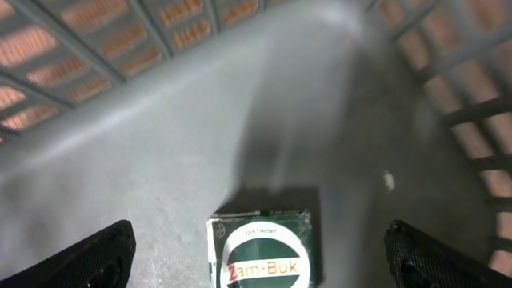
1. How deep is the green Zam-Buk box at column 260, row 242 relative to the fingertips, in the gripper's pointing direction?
Around 3.7 cm to go.
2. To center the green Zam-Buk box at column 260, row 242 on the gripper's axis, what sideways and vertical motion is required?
Move the gripper 0.2 cm right and 4.3 cm down.
